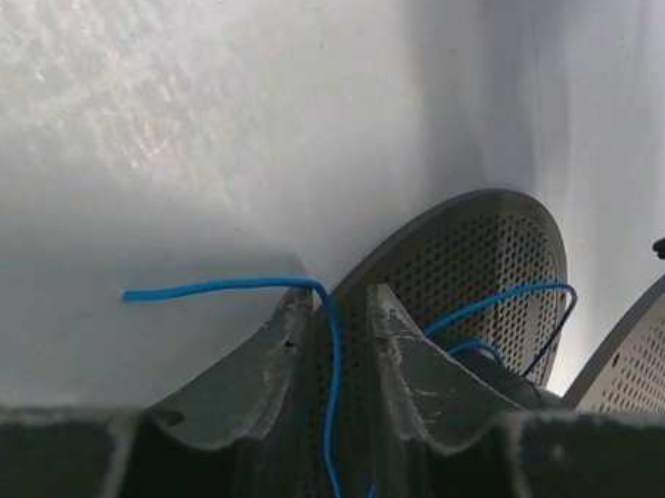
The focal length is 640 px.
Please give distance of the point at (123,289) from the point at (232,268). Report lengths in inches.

1 in

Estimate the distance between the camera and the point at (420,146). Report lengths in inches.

7 in

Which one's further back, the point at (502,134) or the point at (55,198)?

the point at (502,134)

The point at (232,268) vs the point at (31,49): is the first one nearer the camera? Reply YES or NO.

NO

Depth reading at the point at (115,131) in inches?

4 in

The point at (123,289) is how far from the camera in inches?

5 in

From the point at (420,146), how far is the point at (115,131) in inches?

4 in

